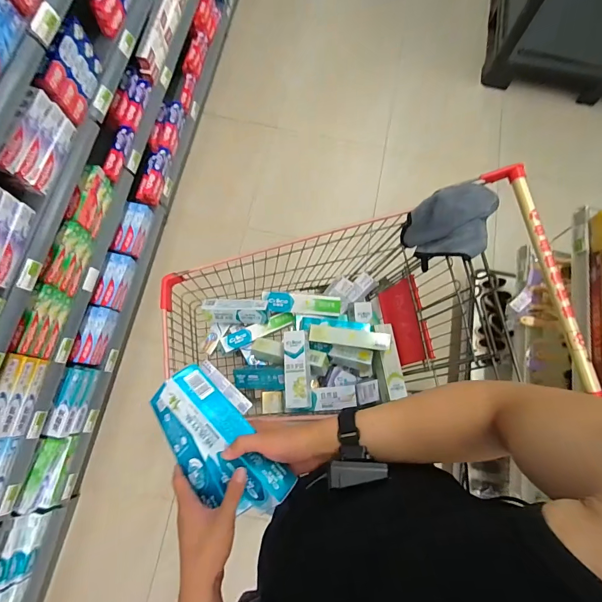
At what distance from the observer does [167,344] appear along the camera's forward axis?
804mm

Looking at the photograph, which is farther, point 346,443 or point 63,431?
point 63,431

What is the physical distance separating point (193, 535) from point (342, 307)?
2.385ft

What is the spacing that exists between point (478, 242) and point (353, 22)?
1911 mm

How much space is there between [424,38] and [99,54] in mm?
1620

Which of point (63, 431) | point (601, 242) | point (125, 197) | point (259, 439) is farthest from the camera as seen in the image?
point (125, 197)

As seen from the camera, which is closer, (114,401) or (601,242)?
(601,242)

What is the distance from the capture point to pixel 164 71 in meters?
1.366

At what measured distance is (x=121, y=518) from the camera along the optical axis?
54.35 inches

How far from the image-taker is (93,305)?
1.213 metres

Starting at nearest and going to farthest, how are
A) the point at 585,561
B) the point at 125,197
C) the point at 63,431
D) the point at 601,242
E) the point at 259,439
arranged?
the point at 585,561 → the point at 259,439 → the point at 601,242 → the point at 63,431 → the point at 125,197

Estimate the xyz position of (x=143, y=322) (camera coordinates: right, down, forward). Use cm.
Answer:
(-67.2, 9.3, 149.6)

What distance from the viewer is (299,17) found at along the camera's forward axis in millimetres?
1992

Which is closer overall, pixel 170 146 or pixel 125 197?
pixel 125 197

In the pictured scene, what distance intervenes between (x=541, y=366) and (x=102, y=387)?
1459 millimetres

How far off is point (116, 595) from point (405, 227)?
1658mm

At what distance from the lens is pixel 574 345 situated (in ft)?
2.056

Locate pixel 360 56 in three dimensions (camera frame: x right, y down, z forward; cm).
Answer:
(32.4, -133.9, 193.1)

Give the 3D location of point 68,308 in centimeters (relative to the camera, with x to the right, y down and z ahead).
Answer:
(-72.5, 2.4, 109.8)

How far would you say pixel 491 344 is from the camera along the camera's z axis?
1402mm

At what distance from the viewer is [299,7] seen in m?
1.983

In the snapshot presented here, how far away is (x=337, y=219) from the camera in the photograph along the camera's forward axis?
1.658 meters

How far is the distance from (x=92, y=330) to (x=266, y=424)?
99.4 centimetres
